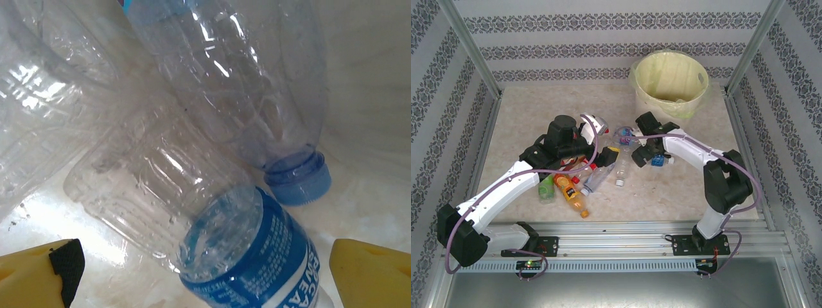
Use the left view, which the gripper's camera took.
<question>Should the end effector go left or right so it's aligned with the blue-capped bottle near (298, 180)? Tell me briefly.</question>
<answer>Hmm, right.</answer>
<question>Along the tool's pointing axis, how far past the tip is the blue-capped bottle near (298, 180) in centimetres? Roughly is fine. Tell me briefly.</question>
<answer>4 centimeters more.</answer>
